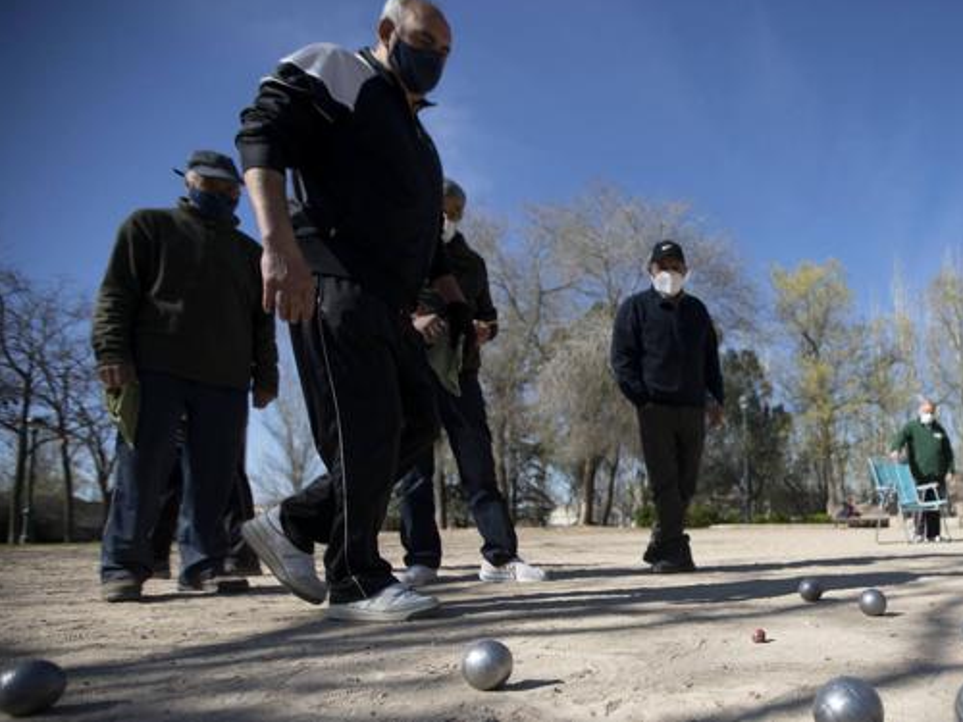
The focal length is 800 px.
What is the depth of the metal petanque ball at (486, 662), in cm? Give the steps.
Edges: (459, 665), (513, 665)
True size ≈ 12.8 cm
Size in pixels = 513 − 459 = 54 px
Distance = focal length × true size / size in pixels = 800 × 12.8 / 54 = 189.6 cm
